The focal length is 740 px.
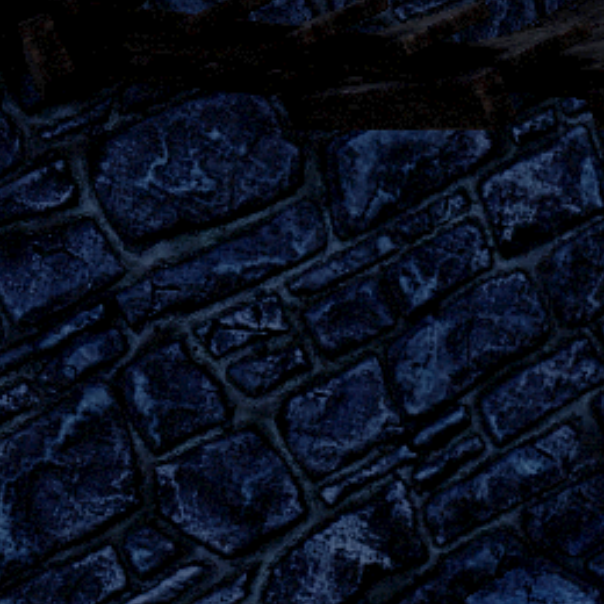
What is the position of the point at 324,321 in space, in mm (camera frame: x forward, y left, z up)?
(4787, -105, -82)

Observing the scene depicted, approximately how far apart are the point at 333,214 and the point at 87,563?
99.4 inches

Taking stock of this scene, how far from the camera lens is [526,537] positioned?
5612 mm

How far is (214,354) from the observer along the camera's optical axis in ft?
15.1

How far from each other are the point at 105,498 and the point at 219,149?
85.0 inches

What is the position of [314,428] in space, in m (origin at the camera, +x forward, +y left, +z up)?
(4.92, -0.04, -0.73)

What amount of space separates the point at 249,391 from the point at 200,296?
668 millimetres

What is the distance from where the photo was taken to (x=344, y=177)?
4622mm

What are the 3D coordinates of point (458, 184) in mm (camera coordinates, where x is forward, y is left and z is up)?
(4893, -969, 784)

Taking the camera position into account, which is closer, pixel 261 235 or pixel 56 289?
pixel 56 289

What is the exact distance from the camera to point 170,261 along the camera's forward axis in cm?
437

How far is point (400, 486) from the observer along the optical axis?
5.21 meters

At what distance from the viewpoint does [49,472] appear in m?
4.42

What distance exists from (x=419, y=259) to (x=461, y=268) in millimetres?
297

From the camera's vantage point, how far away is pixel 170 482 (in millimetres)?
4681

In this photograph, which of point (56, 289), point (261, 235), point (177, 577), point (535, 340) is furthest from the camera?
point (535, 340)

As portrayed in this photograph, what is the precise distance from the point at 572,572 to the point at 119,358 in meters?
3.17

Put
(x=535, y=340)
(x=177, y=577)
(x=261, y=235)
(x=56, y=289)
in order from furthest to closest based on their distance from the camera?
(x=535, y=340), (x=177, y=577), (x=261, y=235), (x=56, y=289)

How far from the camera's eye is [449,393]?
204 inches

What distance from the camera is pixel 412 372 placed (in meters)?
5.07

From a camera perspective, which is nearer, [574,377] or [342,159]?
[342,159]

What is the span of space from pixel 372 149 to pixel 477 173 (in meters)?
0.73
